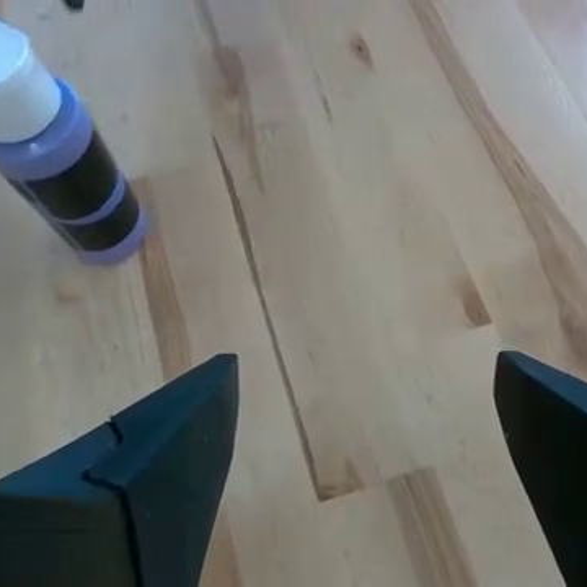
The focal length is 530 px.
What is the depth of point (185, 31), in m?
0.274
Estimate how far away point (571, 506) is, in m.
0.081
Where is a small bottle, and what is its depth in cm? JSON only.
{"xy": [23, 108], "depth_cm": 14.4}
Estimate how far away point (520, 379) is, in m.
0.095
